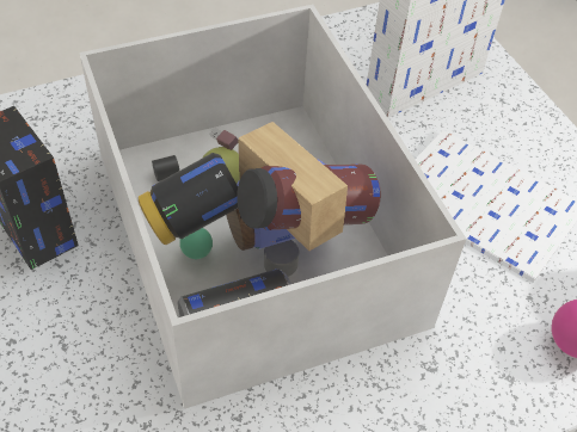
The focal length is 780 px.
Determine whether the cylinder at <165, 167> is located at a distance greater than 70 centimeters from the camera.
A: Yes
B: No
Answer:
A: Yes
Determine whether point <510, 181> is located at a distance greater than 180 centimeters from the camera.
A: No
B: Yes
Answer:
A: No
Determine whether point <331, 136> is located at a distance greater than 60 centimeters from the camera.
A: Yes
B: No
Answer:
A: Yes
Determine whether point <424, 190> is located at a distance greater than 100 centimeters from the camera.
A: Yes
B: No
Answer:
B: No
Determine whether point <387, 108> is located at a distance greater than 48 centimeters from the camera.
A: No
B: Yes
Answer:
B: Yes
